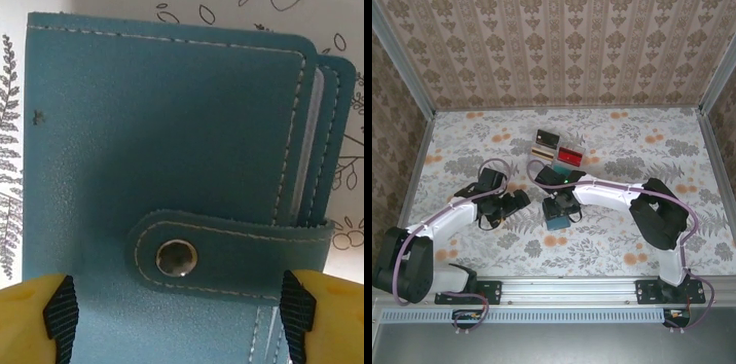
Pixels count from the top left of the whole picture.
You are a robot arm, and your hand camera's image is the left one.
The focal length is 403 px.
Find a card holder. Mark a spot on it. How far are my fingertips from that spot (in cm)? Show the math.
Where the fingertips would meet: at (179, 290), depth: about 9.3 cm
Card holder: at (171, 158), depth: about 9.2 cm
Forward = object depth - fingertip depth = 9.2 - 9.3 = -0.1 cm
Right of the fingertips: about -0.2 cm
Down from the fingertips: about -3.1 cm
Straight-line distance = sqrt(forward^2 + right^2 + down^2) = sqrt((-0.1)^2 + (-0.2)^2 + (-3.1)^2) = 3.1 cm
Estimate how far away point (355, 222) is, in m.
0.11
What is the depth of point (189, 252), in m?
0.09
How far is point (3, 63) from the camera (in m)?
0.12
